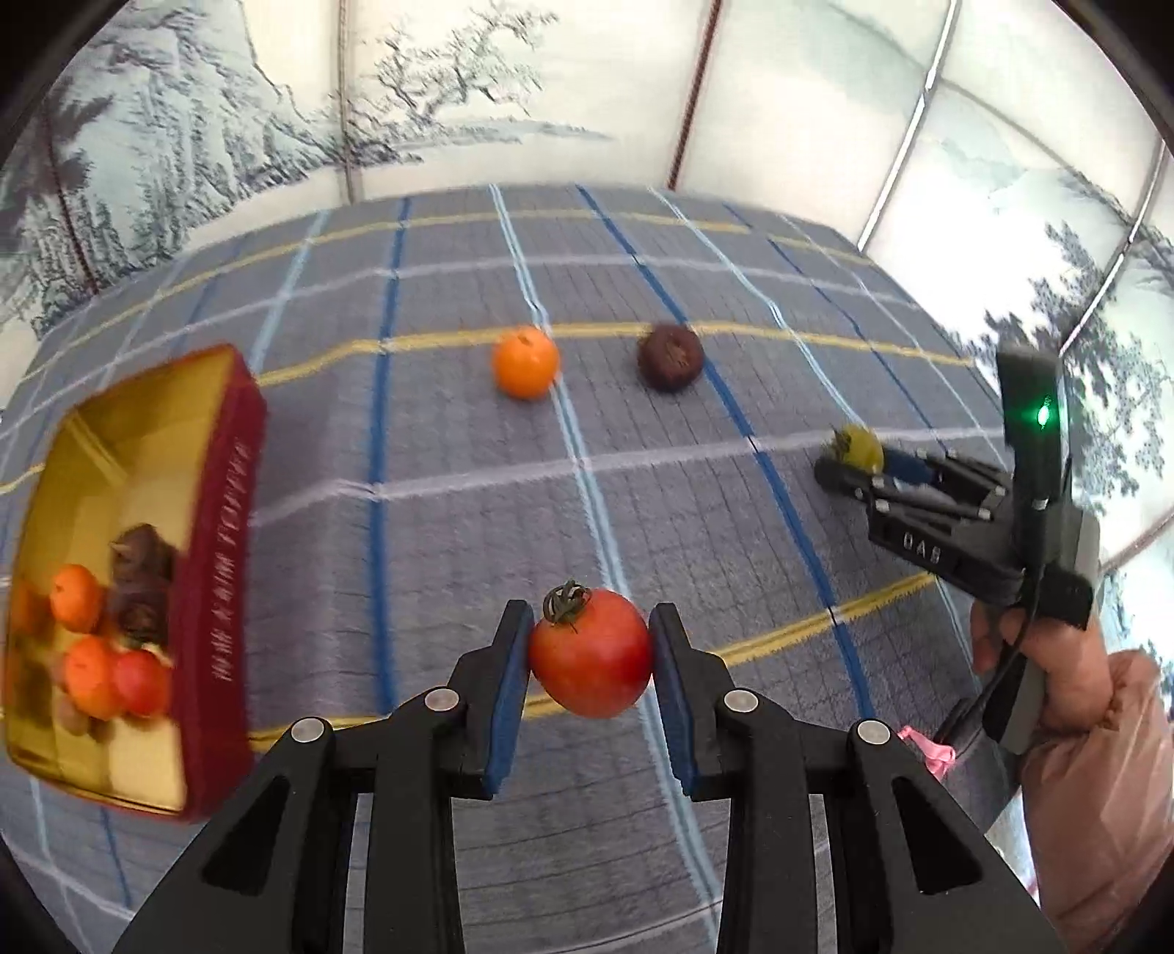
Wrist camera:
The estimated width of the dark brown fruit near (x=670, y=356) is four centimetres.
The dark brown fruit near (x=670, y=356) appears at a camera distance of twenty-five centimetres.
